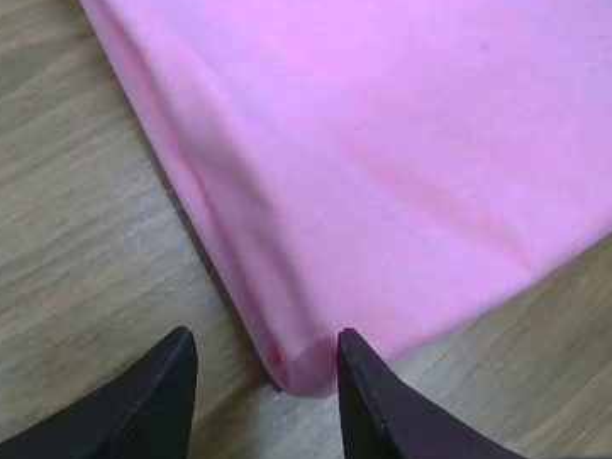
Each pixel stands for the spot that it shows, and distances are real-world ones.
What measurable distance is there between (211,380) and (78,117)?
7.2cm

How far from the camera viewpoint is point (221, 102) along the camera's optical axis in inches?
6.00

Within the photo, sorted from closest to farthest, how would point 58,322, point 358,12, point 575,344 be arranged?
1. point 58,322
2. point 358,12
3. point 575,344

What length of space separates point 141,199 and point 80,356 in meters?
0.041

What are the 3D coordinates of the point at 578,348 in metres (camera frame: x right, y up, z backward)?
(0.084, -0.037, -0.204)

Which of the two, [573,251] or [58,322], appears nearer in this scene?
[58,322]

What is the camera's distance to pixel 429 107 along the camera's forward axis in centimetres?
18.1

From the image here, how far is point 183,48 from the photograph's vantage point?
0.153 m

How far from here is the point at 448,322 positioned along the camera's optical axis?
6.75 inches

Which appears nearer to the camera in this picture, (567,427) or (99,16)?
(99,16)

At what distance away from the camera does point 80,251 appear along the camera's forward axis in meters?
0.157

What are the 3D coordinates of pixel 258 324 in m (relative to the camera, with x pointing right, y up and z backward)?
(-0.012, -0.023, -0.162)

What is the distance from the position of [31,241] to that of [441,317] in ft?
0.336

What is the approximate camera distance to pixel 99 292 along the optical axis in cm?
15.7

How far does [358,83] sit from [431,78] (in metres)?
0.022

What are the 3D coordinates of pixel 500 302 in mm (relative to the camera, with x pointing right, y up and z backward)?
(53, -20, -180)

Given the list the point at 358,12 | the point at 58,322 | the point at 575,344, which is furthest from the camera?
the point at 575,344

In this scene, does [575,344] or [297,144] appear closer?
[297,144]

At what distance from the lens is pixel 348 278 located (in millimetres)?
161

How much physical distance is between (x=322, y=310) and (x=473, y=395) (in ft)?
0.201

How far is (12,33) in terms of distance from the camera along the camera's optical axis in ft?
0.524

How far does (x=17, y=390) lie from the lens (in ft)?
0.484

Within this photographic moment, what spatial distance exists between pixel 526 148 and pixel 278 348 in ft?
0.295
